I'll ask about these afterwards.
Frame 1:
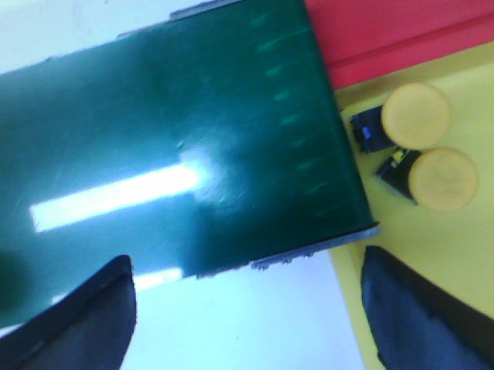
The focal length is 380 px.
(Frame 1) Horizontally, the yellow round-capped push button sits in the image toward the right.
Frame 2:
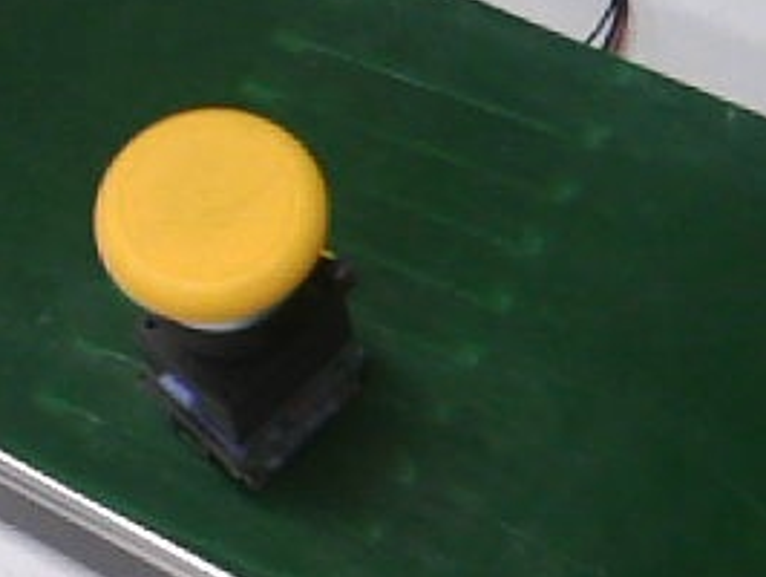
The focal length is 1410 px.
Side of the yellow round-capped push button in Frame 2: left.
